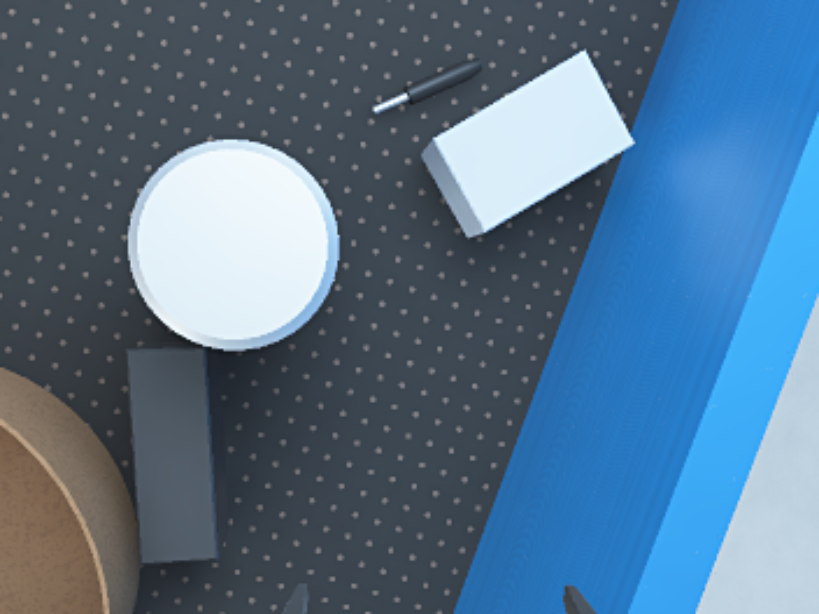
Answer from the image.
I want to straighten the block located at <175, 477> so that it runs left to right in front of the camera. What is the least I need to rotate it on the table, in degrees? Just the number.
88
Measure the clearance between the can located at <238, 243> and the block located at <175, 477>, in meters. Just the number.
0.007
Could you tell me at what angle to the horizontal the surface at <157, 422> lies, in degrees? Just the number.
0
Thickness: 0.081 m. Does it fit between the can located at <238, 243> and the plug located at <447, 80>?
No
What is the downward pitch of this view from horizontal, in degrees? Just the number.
83
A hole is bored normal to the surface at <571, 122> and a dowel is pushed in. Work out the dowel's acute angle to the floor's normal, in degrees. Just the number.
0
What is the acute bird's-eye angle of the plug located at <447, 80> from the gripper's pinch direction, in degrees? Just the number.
24
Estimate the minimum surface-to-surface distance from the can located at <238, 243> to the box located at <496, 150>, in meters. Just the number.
0.057
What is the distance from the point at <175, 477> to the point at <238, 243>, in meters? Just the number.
0.120
